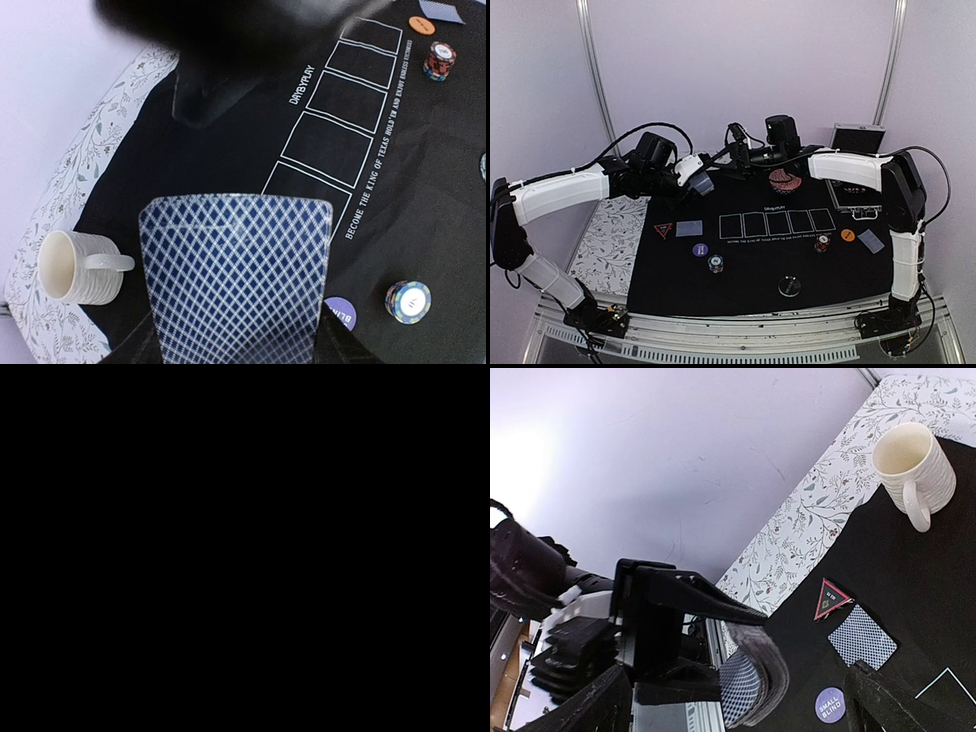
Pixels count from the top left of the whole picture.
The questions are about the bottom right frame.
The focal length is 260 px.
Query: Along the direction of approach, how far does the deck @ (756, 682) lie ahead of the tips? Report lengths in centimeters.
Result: about 1.5 cm
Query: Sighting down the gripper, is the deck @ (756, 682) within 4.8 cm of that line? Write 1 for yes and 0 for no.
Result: 1
